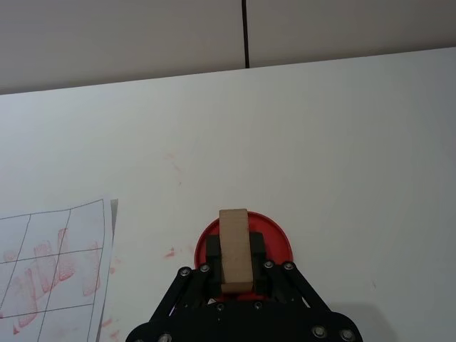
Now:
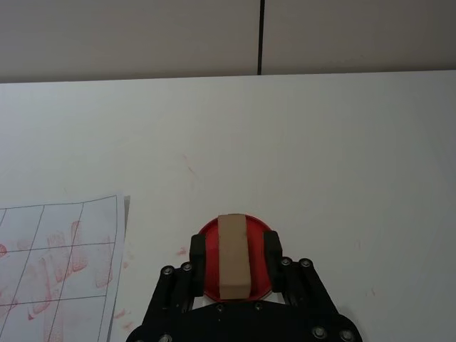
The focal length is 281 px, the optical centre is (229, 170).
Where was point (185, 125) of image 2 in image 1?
[172, 123]
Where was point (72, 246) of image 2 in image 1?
[59, 255]
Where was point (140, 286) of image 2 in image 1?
[128, 292]
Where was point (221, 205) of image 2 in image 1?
[210, 203]
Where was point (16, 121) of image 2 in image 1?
[2, 132]
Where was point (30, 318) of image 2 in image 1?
[15, 332]
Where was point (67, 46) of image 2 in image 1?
[51, 53]
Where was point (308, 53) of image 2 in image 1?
[296, 41]
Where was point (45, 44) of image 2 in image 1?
[29, 53]
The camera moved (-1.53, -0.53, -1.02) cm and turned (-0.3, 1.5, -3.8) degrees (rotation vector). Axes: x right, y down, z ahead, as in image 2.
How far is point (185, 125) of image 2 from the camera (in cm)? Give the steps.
Match in image 1: (172, 123)
Lens distortion: small
Corrected for the turn = (172, 123) rotated by (0.3, -1.5, 3.8) degrees = (168, 117)
Shift in x = 168 - 185 = -17 px
Pixels from centre = 168 - 229 = -61 px
Depth = (focal length * move right - pixels from centre * move ahead) / shift = (281 * (-1.53) - (-61) * (-1.02)) / (-17) = (-429.93 - 62.22) / (-17) = -492.15 / (-17) = 28.9 cm
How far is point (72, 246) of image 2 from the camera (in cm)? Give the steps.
Match in image 1: (59, 255)
Lens distortion: small
Corrected for the turn = (59, 255) rotated by (0.3, -1.5, 3.8) degrees = (44, 243)
Shift in x = 44 - 72 = -28 px
Pixels from centre = 44 - 229 = -185 px
Depth = (focal length * move right - pixels from centre * move ahead) / shift = (281 * (-1.53) - (-185) * (-1.02)) / (-28) = (-429.93 - 188.7) / (-28) = -618.63 / (-28) = 22.1 cm
